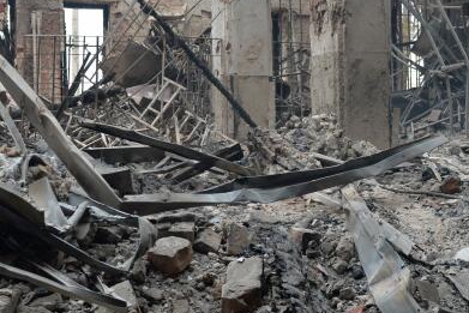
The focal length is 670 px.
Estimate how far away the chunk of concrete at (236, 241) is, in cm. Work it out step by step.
Endpoints: (235, 222), (236, 256)
Real size ≈ 19.7 cm
Apparent size = √((236 − 235)² + (256 − 222)²) = 34 px
Depth = focal length × real size / apparent size = 670 × 19.7 / 34 = 388.2 cm
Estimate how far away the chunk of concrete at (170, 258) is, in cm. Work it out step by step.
Endpoints: (146, 255), (193, 255)
Real size ≈ 23.8 cm
Apparent size = 193 − 146 = 47 px
Depth = focal length × real size / apparent size = 670 × 23.8 / 47 = 339.3 cm
